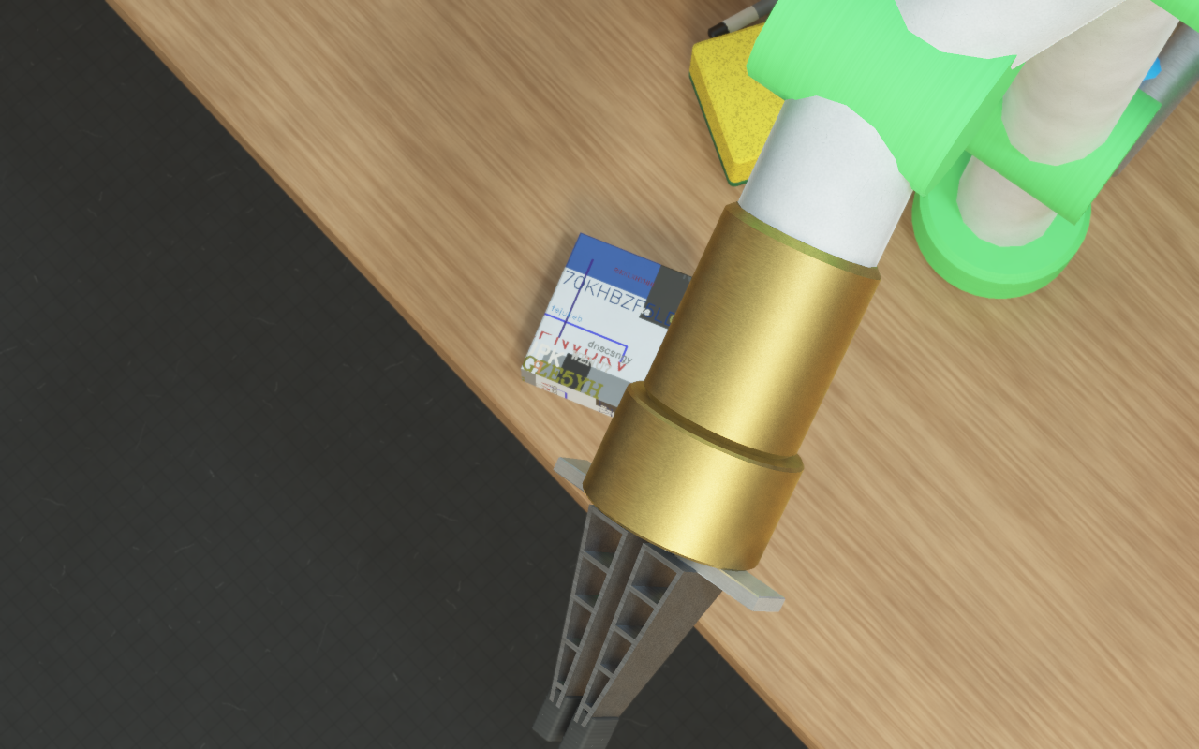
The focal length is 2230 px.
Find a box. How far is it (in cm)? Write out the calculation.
Pixel: (602, 324)
Edges: (572, 400), (636, 254)
Size in pixels = √((636 − 572)² + (400 − 254)²) = 159 px
Actual size ≈ 8.5 cm
Depth = focal length × actual size ÷ size in pixels = 2230 × 8.5 ÷ 159 = 119.2 cm
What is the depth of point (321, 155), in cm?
121.7
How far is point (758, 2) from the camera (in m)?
1.237
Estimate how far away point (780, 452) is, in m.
0.782
